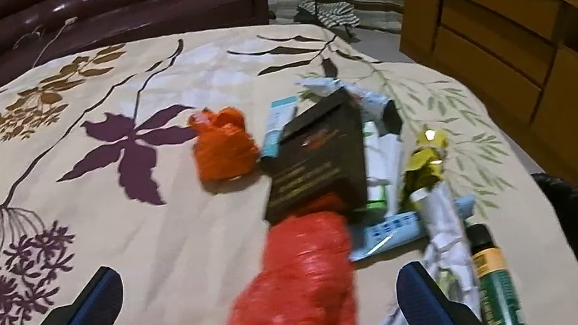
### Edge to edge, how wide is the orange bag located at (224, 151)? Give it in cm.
3.7

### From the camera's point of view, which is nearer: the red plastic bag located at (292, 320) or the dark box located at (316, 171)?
red plastic bag

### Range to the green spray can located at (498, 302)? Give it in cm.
12.5

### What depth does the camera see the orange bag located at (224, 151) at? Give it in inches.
8.2

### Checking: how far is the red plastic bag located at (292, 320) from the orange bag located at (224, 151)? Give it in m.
0.121

